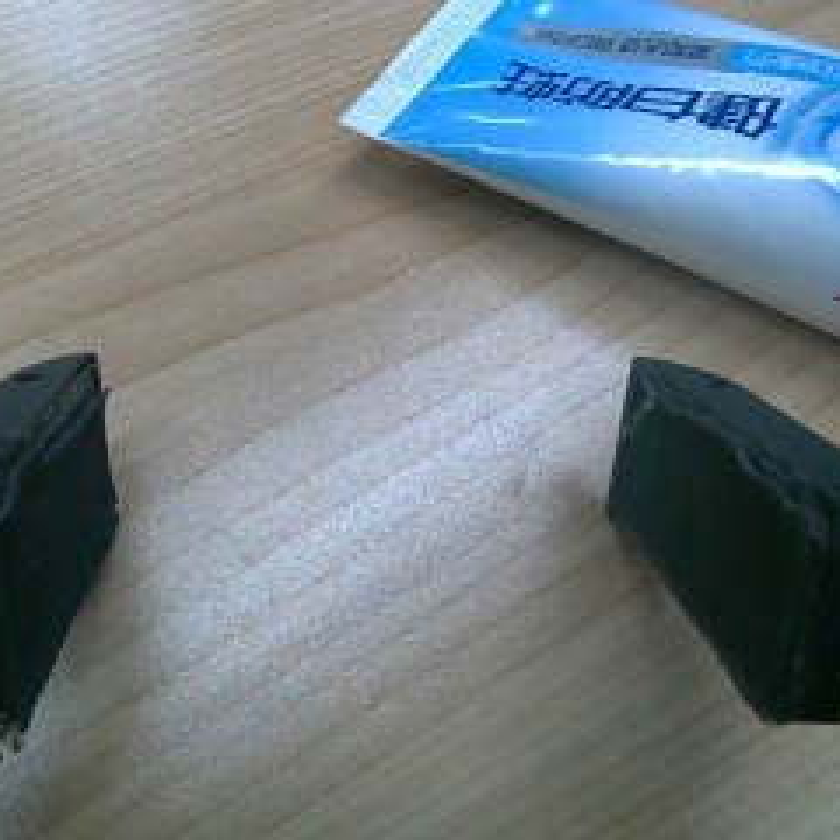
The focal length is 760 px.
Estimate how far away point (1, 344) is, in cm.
11.7
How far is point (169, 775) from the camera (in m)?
0.092
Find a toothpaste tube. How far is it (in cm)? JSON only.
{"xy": [827, 180], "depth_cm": 10.3}
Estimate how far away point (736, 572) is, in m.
0.077
